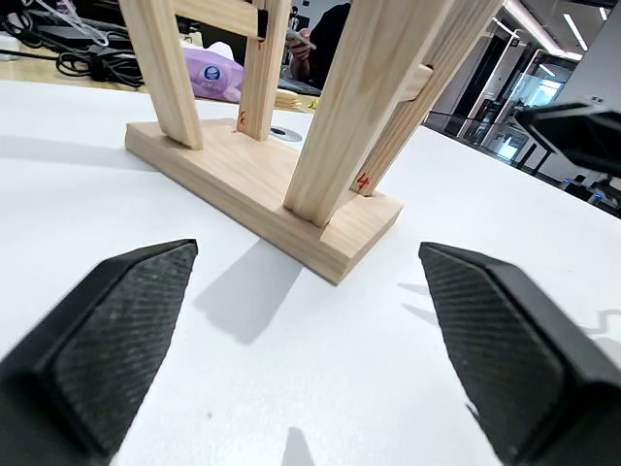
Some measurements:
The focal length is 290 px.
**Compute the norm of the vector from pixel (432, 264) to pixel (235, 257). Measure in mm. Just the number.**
141

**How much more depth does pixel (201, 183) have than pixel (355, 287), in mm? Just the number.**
36

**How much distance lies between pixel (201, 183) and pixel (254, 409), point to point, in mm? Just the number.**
182

